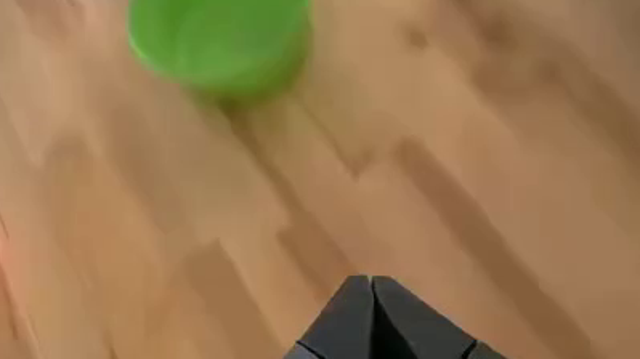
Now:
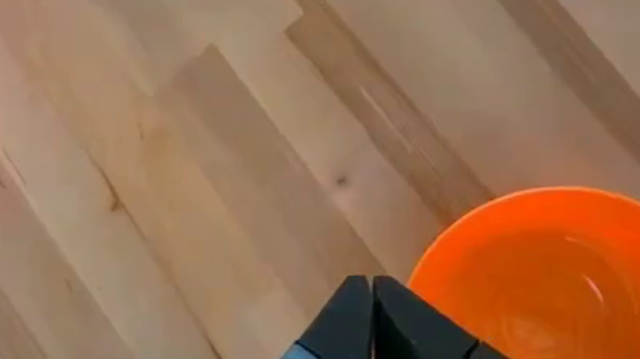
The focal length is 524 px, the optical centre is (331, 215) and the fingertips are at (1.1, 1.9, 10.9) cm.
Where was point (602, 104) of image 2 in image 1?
[528, 308]
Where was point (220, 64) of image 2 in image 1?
[221, 255]
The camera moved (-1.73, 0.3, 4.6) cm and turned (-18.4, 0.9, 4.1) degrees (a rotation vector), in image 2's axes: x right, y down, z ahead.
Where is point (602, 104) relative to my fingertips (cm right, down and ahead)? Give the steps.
Same point in image 1: (528, 308)
Lens distortion: small
Corrected for the turn = (528, 308) rotated by (18.4, -0.9, -4.1) degrees = (519, 124)
Disparity in x = 519 − 602 = -83 px
Pixels from centre = 519 − 331 = 188 px
Depth = (focal length × move right − pixels from centre × move ahead) ÷ disparity = (524 × (-1.73) − 188 × 4.6) ÷ (-83) = (-906.52 − 864.8) ÷ (-83) = -1771.32 ÷ (-83) = 21.3 cm
Right of the camera = (x − centre x) × depth ÷ focal length = (602 − 331) × 21.3 ÷ 524 = 11.0 cm
Down from the camera = (y − centre y) × depth ÷ focal length = (104 − 215) × 21.3 ÷ 524 = -4.5 cm
Offset = (right, down, depth) − fingertips = (11.0, -4.5, 21.3) − (1.1, 1.9, 10.9) = (9.9, -6.4, 10.4) cm
Between the fingers? no
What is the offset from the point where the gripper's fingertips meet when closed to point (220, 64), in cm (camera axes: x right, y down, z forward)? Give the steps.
Same point in image 1: (221, 255)
Lens distortion: small
Corrected for the turn = (221, 255) rotated by (18.4, -0.9, -4.1) degrees = (206, 92)
Disparity in y = 92 − 64 = 28 px
Pixels from centre = 92 − 215 = -123 px
Depth = (focal length × move down − pixels from centre × move ahead) ÷ disparity = (524 × 0.3 − (-123) × 4.6) ÷ 28 = (157.2 − (-565.8)) ÷ 28 = 723 ÷ 28 = 25.8 cm
Right of the camera = (x − centre x) × depth ÷ focal length = (220 − 331) × 25.8 ÷ 524 = -5.5 cm
Down from the camera = (y − centre y) × depth ÷ focal length = (64 − 215) × 25.8 ÷ 524 = -7.4 cm
Offset = (right, down, depth) − fingertips = (-5.5, -7.4, 25.8) − (1.1, 1.9, 10.9) = (-6.6, -9.3, 14.9) cm
Between the fingers? no
